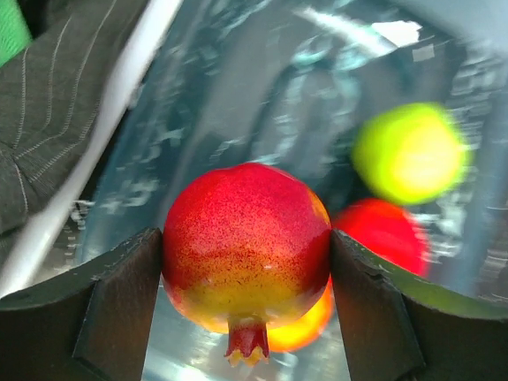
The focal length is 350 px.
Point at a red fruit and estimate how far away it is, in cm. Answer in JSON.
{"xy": [246, 230], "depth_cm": 12.0}
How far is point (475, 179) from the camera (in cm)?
33.9
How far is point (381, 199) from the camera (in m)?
0.266
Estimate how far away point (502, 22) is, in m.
0.326
